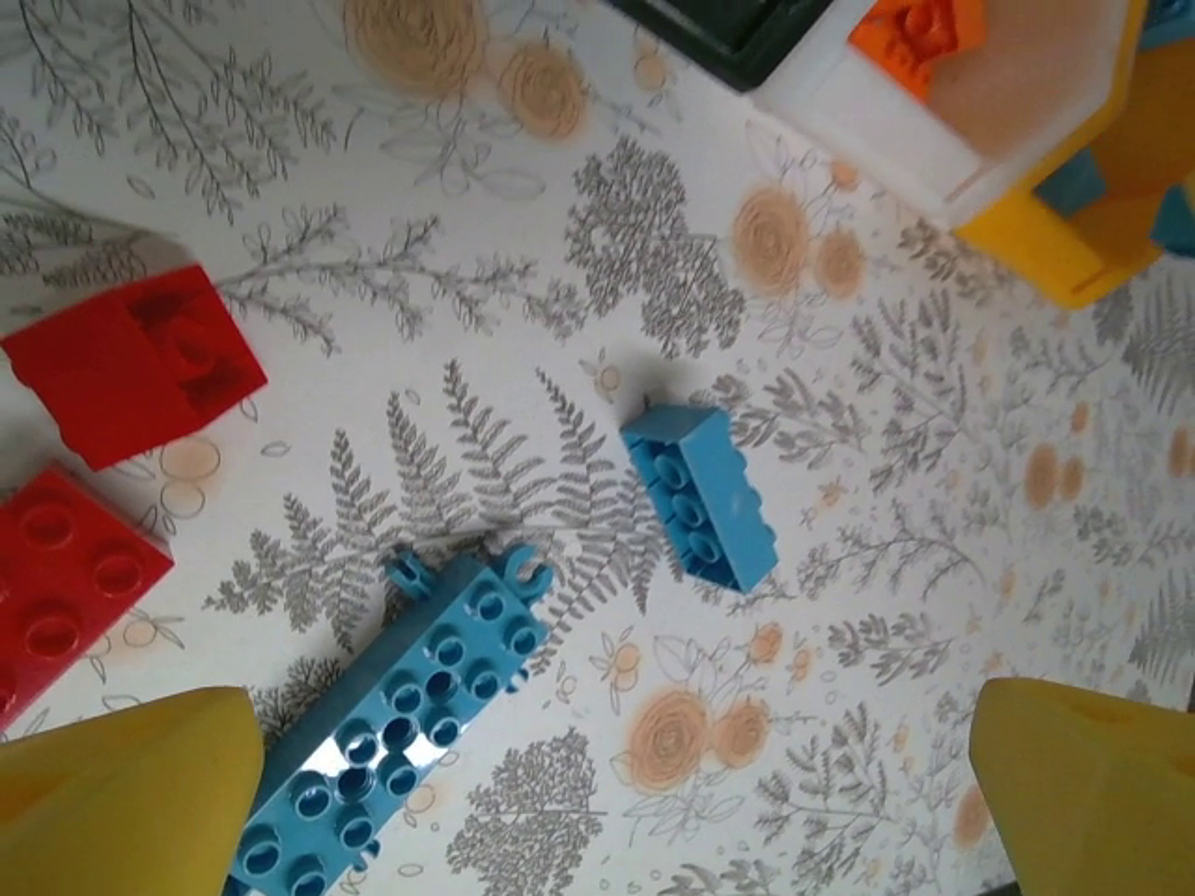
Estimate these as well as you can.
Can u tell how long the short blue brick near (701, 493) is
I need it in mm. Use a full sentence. Judging from the image, the short blue brick near (701, 493) is about 69 millimeters long.
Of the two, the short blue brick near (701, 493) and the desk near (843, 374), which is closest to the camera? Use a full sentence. Depth-wise, of the short blue brick near (701, 493) and the desk near (843, 374), the nearer is the short blue brick.
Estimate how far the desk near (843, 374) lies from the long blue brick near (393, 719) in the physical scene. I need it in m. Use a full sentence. A straight line from the long blue brick near (393, 719) to the desk near (843, 374) would be 0.224 meters long.
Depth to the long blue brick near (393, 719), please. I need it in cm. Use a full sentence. The long blue brick near (393, 719) appears at a camera distance of 19.2 centimeters.
